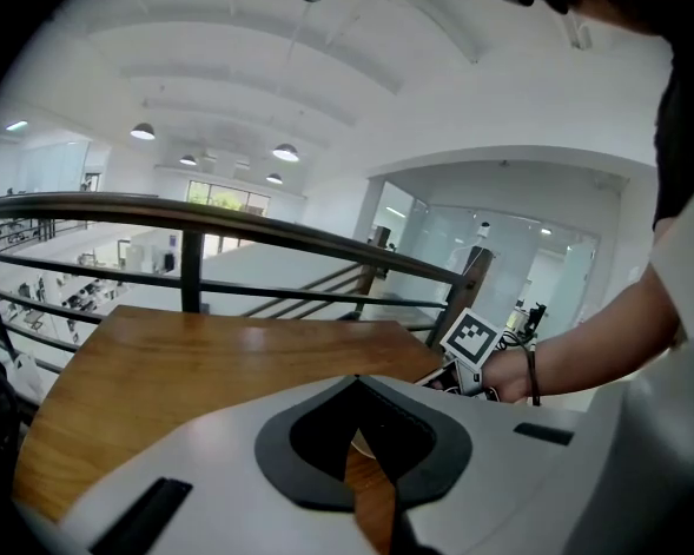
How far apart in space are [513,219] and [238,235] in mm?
3718

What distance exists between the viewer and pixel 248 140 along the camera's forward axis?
4.219 metres

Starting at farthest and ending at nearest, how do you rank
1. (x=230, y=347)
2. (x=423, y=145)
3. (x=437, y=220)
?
(x=437, y=220)
(x=423, y=145)
(x=230, y=347)

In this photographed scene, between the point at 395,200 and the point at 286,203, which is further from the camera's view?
the point at 286,203

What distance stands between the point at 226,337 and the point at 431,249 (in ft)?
13.304

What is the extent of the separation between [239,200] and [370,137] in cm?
495.5

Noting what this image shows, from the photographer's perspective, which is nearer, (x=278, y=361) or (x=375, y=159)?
(x=278, y=361)

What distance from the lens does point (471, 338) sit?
211mm

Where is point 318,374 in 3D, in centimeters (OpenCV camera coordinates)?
(-6.5, 21.6, 36.6)

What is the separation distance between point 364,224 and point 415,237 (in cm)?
147.5

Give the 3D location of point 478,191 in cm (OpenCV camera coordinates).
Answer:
(250.4, -169.2, 277.6)

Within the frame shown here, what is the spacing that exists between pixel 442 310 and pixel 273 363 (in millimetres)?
1188

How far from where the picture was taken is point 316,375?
0.360 m

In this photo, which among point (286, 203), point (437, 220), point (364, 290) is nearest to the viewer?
point (364, 290)

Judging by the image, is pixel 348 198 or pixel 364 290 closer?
pixel 364 290

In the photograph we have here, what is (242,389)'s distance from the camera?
26.5 cm

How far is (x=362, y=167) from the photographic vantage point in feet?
9.338

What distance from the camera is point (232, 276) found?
1.701m

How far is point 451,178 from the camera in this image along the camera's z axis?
311.3 cm

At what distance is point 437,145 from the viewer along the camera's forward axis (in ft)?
5.047

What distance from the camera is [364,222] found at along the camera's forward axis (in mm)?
3373

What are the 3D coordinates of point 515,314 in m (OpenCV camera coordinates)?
(4.040, 0.834, 3.239)

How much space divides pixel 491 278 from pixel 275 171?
22.885 feet
